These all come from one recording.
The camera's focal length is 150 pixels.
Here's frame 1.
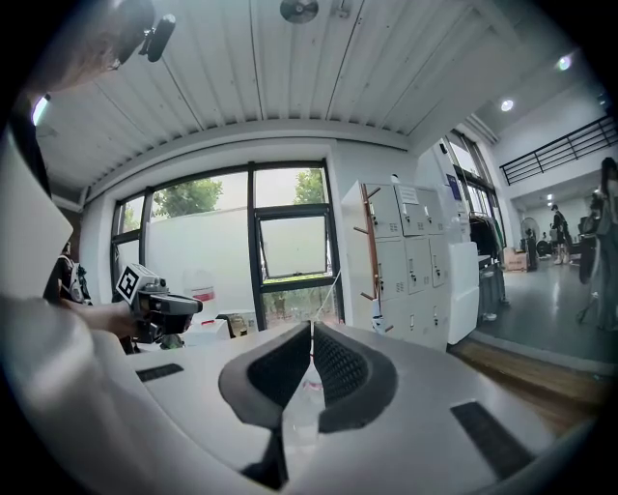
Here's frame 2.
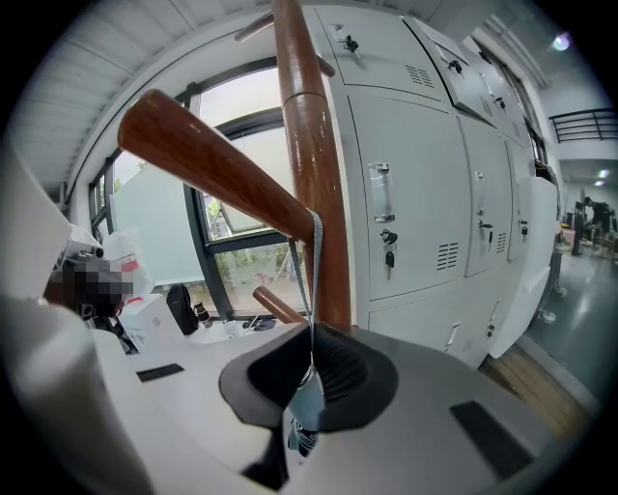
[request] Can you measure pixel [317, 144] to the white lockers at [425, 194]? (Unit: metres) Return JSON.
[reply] {"value_m": 0.27}
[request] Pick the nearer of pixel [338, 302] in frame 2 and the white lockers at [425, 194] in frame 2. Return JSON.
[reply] {"value": "pixel [338, 302] in frame 2"}
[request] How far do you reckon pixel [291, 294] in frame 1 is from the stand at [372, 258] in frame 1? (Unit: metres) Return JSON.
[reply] {"value_m": 1.15}
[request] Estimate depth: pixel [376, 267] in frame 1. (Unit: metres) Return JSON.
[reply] {"value_m": 0.80}
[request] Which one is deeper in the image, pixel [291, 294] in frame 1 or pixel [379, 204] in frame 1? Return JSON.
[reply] {"value": "pixel [291, 294] in frame 1"}
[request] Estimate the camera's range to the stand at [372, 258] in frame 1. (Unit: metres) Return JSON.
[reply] {"value_m": 0.81}
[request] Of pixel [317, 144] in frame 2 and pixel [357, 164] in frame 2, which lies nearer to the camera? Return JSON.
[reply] {"value": "pixel [317, 144] in frame 2"}
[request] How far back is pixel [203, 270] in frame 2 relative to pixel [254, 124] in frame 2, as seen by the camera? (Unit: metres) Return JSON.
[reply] {"value_m": 0.21}
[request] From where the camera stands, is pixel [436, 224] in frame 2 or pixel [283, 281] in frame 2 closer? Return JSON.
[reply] {"value": "pixel [436, 224] in frame 2"}
